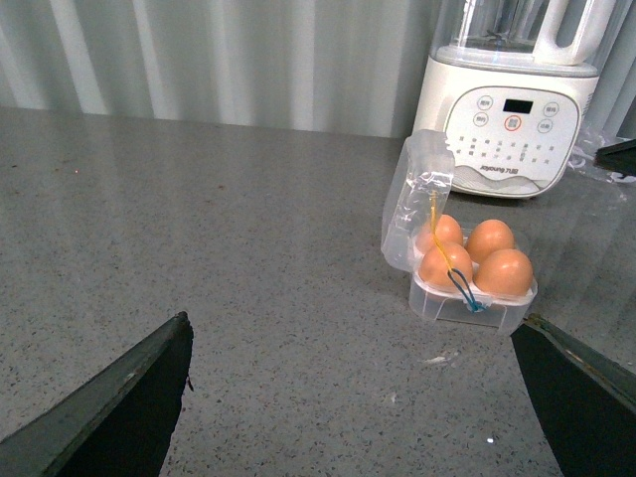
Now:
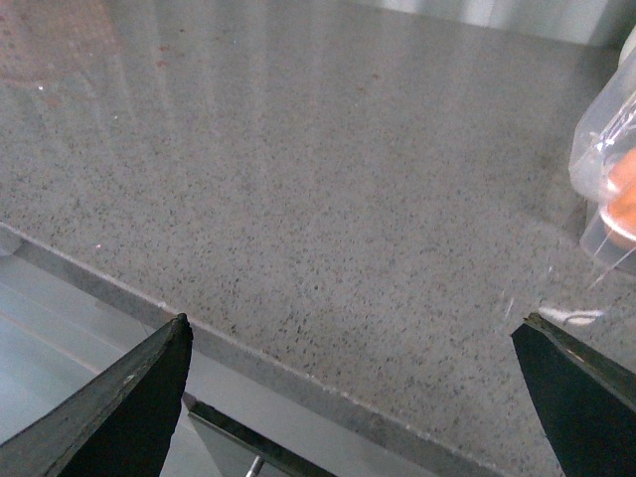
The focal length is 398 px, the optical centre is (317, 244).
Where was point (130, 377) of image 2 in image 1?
on the gripper
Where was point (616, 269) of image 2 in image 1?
[438, 320]
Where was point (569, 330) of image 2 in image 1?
[413, 384]
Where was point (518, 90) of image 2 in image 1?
[344, 182]
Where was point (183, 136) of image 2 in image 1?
[23, 280]
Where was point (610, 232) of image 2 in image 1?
[426, 291]
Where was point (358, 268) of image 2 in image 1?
[223, 378]
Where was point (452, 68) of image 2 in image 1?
[288, 170]
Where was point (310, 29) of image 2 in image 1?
[154, 150]
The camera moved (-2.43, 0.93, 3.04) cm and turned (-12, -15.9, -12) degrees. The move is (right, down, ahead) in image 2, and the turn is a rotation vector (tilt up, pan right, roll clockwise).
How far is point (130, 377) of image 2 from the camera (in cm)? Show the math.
Same point in image 1: it moves with the camera, so can't triangulate
Depth by eye: about 7.4 cm
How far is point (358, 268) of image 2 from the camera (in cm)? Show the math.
Same point in image 1: (223, 378)
Lens distortion: small
With the camera's turn undone = (223, 378) rotated by (12, 15.9, 12) degrees = (321, 278)
Shift in x = 321 - 358 = -37 px
Pixels from centre = 321 - 317 = 4 px
Depth = (focal length * move right - pixels from centre * move ahead) / shift = (398 * (-2.43) - 4 * 3.04) / (-37) = (-967.14 - 12.16) / (-37) = -979.3 / (-37) = 26.5 cm
